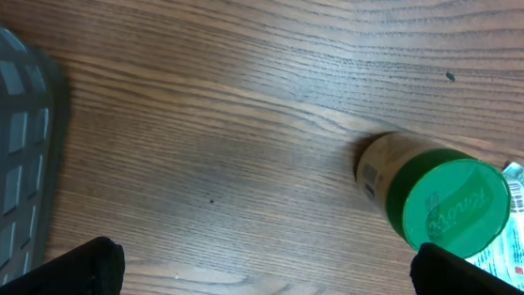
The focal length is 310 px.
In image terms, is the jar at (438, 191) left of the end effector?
No
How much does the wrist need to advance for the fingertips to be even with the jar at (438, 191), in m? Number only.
0.075
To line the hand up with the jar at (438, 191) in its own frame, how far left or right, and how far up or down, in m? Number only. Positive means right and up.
0.100, -0.026
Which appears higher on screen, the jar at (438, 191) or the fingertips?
The jar at (438, 191)
